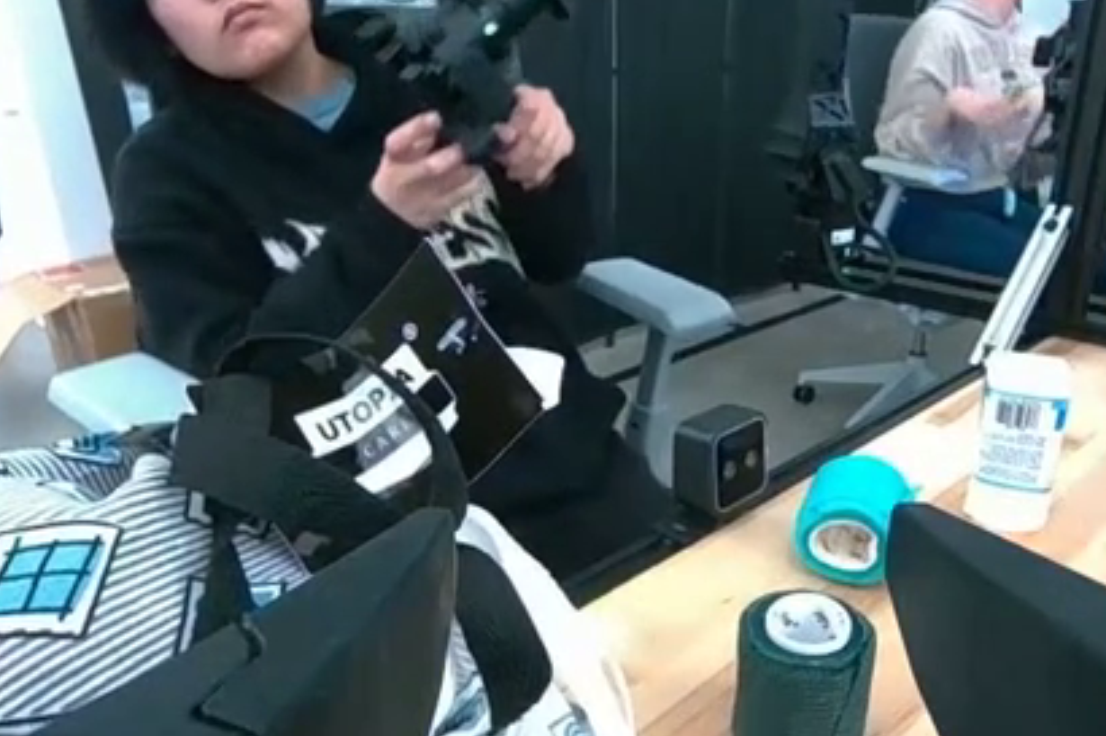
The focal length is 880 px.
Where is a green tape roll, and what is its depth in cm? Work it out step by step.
Location: (807, 640)
Edges: (737, 686), (869, 696)
Apparent size = √((869 - 737)² + (696 - 686)²) = 132 px
True size ≈ 4.3 cm
Depth = focal length · true size / apparent size = 880 · 4.3 / 132 = 28.7 cm
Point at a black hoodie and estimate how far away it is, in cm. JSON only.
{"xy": [263, 246], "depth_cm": 65.6}
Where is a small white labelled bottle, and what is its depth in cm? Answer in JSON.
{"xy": [1029, 381], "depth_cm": 44.0}
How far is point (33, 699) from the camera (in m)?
0.120
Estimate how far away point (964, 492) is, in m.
0.492
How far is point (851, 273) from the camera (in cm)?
87.3
